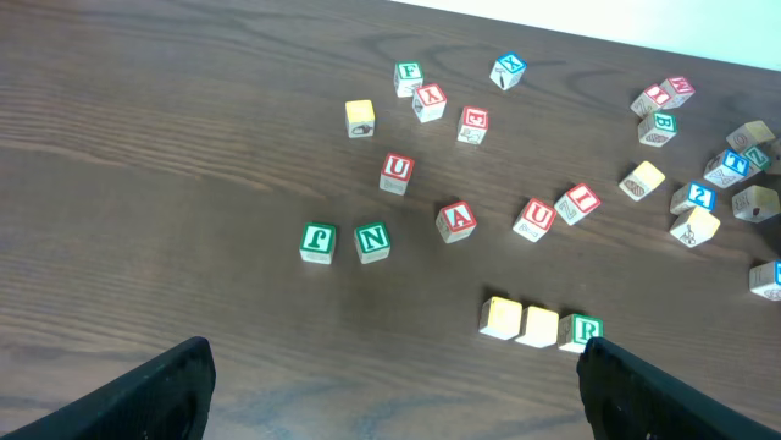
Question: If this photo were mirrored horizontally, would the green-lettered cube seen at (319,240) appear to the right or left of the green cube seen at (581,328)?
Answer: right

Question: If a wipe transition reveals the image starting from the right edge, is the gripper revealed after or before the green-lettered cube seen at (319,240)?
Answer: before

Question: Which image direction, right or left, takes a centred tool toward the green cube seen at (581,328)?
Answer: right

Question: If a banner gradually covered the image from the top down, which of the green-lettered cube seen at (319,240) or the green cube seen at (581,328) would be hidden first?
Answer: the green-lettered cube

